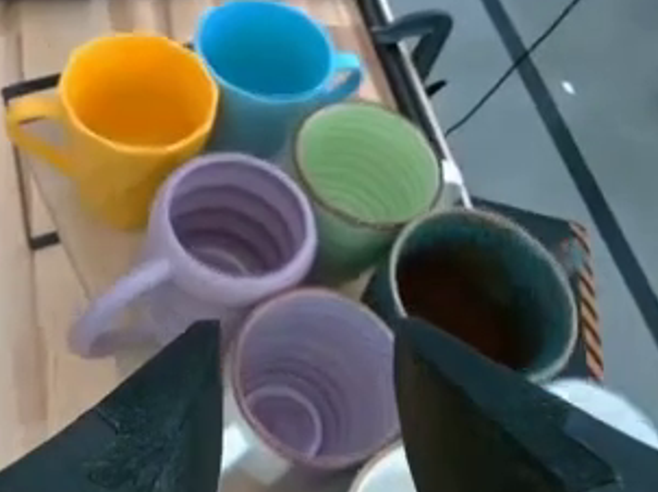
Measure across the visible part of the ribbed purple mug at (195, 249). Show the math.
Actual size ≈ 12.7 cm
Edge pixels: (83, 314), (298, 191)
Size in the image = sqrt((298 - 83)^2 + (314 - 191)^2) = 248 px
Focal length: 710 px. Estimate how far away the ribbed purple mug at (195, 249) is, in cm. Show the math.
Depth = focal length * actual size / size in the image = 710 * 12.7 / 248 = 36.4 cm
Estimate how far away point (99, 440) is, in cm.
6.6
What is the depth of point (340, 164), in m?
0.406
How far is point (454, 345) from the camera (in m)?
0.096
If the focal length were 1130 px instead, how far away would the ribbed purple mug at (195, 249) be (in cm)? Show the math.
Depth = focal length * actual size / size in the image = 1130 * 12.7 / 248 = 57.9 cm
